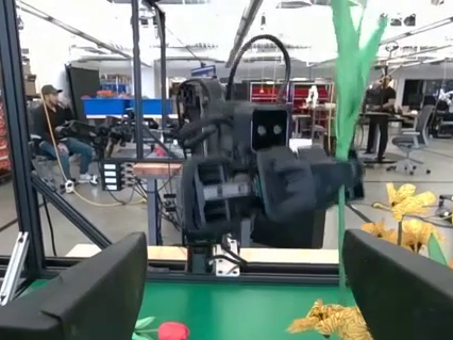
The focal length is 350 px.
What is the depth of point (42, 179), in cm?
71.9
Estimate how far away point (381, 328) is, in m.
0.086
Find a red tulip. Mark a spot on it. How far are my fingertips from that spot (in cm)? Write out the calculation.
Where the fingertips would meet: pixel (240, 248), depth ~ 10.9 cm
Red tulip: pixel (173, 332), depth ~ 55.8 cm
Ahead = object depth - fingertip depth = 55.8 - 10.9 = 44.9 cm
Right of the fingertips ~ -6.5 cm
Down from the fingertips ~ 21.2 cm
Total distance = sqrt(ahead**2 + right**2 + down**2) = sqrt(44.9**2 + (-6.5)**2 + 21.2**2) = 50.1 cm
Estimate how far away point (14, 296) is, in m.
0.690
